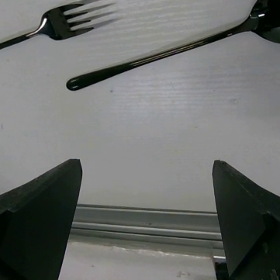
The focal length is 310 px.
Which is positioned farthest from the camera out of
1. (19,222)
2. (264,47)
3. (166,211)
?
(166,211)

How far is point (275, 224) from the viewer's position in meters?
0.07

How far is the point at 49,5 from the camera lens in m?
0.23

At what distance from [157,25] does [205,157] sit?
11.6 centimetres

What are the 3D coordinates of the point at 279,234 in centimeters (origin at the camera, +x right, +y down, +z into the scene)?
(3.2, 2.1, 6.7)

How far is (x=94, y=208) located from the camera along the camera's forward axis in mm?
360

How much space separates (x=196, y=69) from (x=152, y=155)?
0.311 feet

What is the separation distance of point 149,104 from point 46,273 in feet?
0.54

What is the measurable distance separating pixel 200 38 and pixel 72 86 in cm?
11.9

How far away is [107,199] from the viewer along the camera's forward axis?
34.0 cm

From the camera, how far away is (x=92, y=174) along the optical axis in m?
0.32

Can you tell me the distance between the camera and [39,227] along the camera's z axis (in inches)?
3.98

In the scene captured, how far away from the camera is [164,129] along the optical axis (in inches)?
10.15

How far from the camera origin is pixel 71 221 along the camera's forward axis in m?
0.14

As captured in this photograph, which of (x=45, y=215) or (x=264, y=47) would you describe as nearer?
(x=45, y=215)

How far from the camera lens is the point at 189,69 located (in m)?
0.22

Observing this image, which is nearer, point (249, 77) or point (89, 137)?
point (249, 77)

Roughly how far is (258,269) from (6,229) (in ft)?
0.22

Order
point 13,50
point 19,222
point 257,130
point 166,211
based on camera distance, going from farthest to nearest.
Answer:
point 166,211, point 13,50, point 257,130, point 19,222

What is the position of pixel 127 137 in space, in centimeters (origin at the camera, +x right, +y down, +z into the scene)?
(-1.1, -0.2, 27.8)

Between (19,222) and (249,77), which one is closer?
(19,222)

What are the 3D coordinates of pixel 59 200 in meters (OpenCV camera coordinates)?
(-0.031, 0.024, 0.122)

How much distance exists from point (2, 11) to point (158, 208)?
23.0 centimetres
